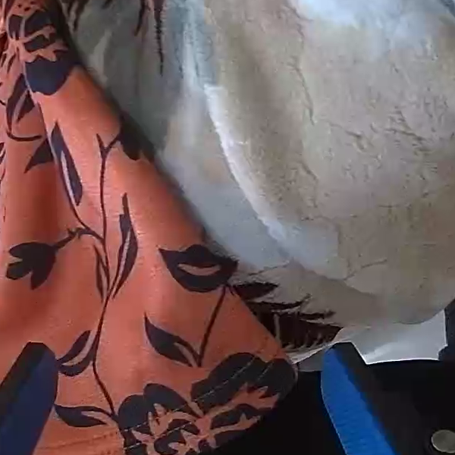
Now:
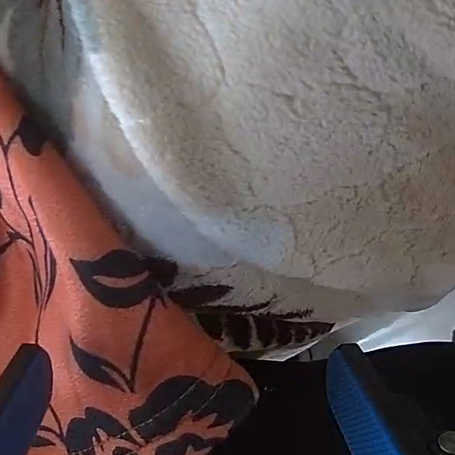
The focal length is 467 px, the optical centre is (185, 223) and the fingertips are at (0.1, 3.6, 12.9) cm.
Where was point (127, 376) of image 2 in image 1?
[197, 351]
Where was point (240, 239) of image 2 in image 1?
[299, 242]
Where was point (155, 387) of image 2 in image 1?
[220, 362]
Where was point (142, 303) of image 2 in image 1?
[217, 290]
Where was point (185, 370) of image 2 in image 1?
[245, 347]
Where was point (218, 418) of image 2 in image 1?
[268, 391]
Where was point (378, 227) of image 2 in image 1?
[402, 240]
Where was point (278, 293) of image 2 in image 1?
[312, 293]
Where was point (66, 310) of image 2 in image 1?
[145, 294]
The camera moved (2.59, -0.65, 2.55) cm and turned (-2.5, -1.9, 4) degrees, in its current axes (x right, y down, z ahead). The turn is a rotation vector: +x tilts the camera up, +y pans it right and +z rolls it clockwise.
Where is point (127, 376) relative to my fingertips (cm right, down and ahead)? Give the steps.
Same point in image 1: (197, 351)
Lens distortion: small
With the camera's turn undone = (197, 351) rotated by (2.5, 1.9, -4) degrees = (220, 328)
Shift in x = 220 − 127 = 93 px
Pixels from centre = 220 − 185 = 35 px
Depth = (focal length × move right − pixels from centre × move ahead) ÷ shift = (467 × 2.59 − 35 × 2.55) ÷ 93 = (1209.53 − 89.25) ÷ 93 = 1120.28 ÷ 93 = 12.0 cm
Right of the camera ≈ -1.6 cm
Down from the camera ≈ 4.1 cm
From the fingertips = (right, down, depth) − fingertips = (-1.6, 4.1, 12.0) − (0.1, 3.6, 12.9) = (-1.7, 0.5, -0.9) cm
Is that point where the fingertips would close? yes
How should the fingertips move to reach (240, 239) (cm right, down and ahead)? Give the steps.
Same point in image 1: (299, 242)
Lens distortion: small
With the camera's turn undone = (299, 242) rotated by (2.5, 1.9, -4) degrees = (316, 213)
Shift in x = 316 − 240 = 76 px
Pixels from centre = 316 − 185 = 131 px
Depth = (focal length × move right − pixels from centre × move ahead) ÷ shift = (467 × 2.59 − 131 × 2.55) ÷ 76 = (1209.53 − 334.05) ÷ 76 = 875.48 ÷ 76 = 11.5 cm
Right of the camera = (x − centre x) × depth ÷ focal length = (240 − 185) × 11.5 ÷ 467 = 1.4 cm
Down from the camera = (y − centre y) × depth ÷ focal length = (239 − 223) × 11.5 ÷ 467 = 0.4 cm
From the fingertips = (right, down, depth) − fingertips = (1.4, 0.4, 11.5) − (0.1, 3.6, 12.9) = (1.3, -3.2, -1.4) cm
Is that point where the fingertips would close? no
